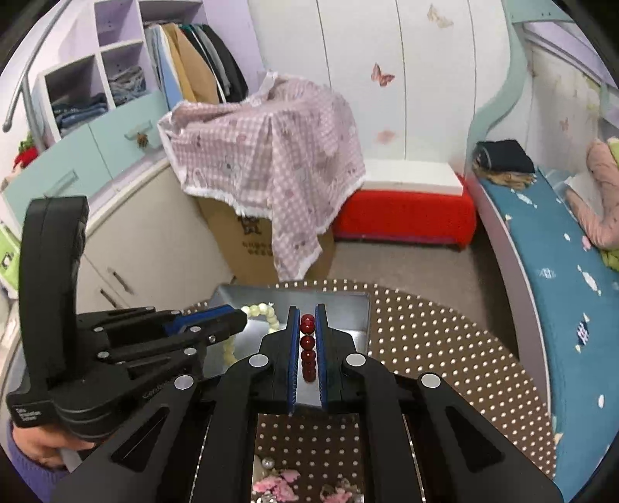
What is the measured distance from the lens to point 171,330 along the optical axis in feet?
0.472

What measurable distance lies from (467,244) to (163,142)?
1612 mm

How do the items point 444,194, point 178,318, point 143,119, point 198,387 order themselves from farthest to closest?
point 444,194 > point 143,119 > point 178,318 > point 198,387

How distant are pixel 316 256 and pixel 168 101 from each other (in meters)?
0.891

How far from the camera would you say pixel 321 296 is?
0.198 m

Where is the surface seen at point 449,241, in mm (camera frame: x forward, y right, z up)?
(1132, 785, 89)

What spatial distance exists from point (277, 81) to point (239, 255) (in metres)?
0.912

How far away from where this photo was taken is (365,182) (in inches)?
43.53

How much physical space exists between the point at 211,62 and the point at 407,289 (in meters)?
1.474

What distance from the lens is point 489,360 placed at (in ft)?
0.561

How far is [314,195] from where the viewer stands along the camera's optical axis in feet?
2.641

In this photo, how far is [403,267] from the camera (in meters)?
1.177

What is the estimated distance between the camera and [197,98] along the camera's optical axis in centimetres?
78.7

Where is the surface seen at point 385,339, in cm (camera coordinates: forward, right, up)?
(22.1, 8.0, -8.1)

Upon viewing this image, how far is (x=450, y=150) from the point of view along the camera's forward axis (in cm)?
109.9

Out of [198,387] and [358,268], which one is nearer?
[198,387]

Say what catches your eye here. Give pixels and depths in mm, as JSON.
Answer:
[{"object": "open wardrobe", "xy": [201, 70], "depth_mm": 747}]

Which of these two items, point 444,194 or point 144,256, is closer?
point 144,256
